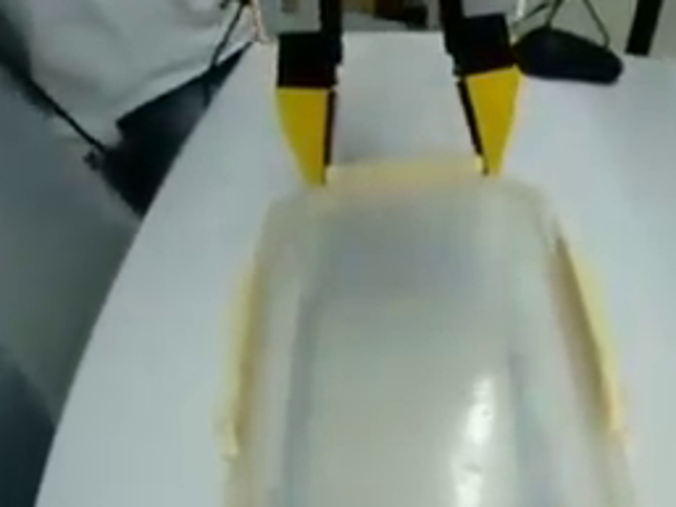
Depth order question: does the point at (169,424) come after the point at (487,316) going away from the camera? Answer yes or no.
yes

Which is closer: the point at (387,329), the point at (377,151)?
the point at (387,329)

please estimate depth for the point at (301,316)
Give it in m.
0.233 m

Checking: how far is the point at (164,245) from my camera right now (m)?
0.348 m

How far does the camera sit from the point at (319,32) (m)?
0.208 m

